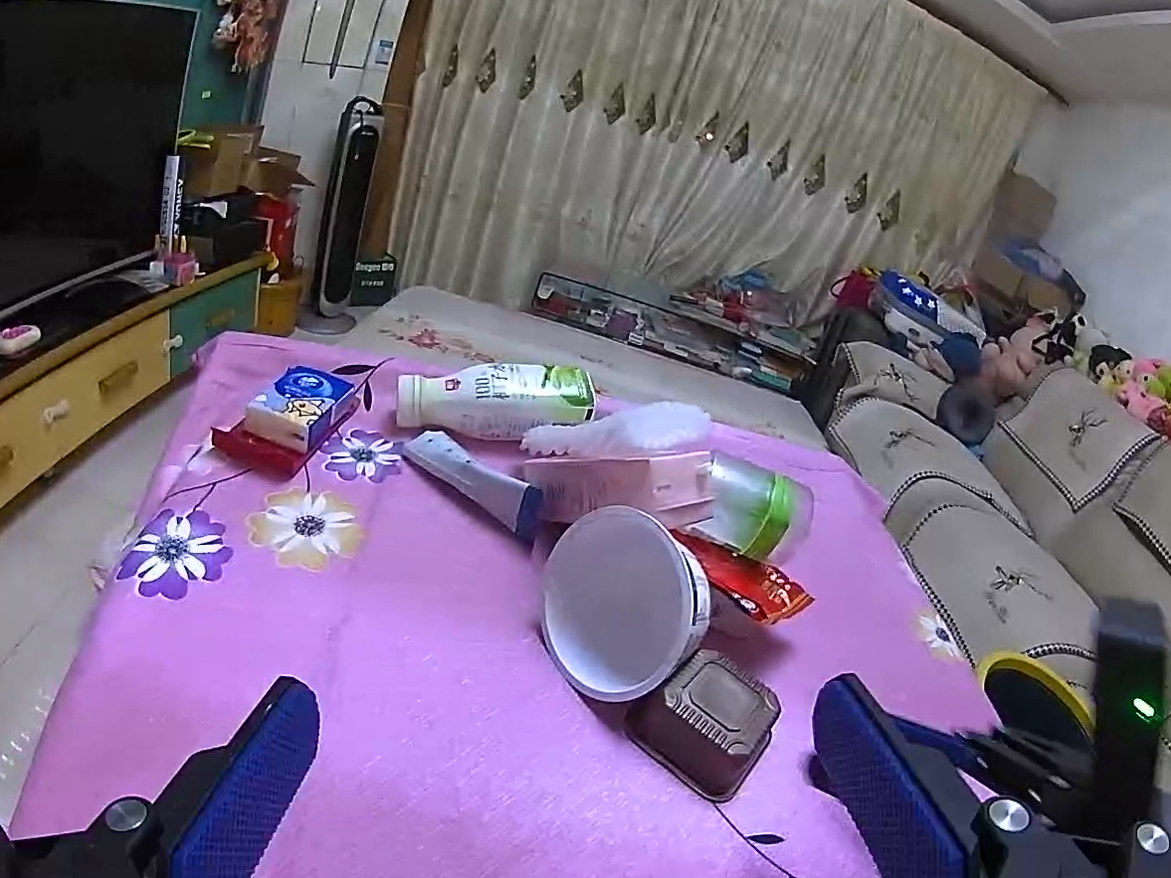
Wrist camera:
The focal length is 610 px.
> Name the side of the blue tissue pack where the red wrapper isn't, left or right.
left
> Tapping the blue tissue pack on its right edge sends it which way, toward the centre or away from the centre of the image?
away from the centre
> Sliding the white bottle located at (x=500, y=395) straight sideways in the image until it meets the red wrapper, which direction would it travel: right or left?
right
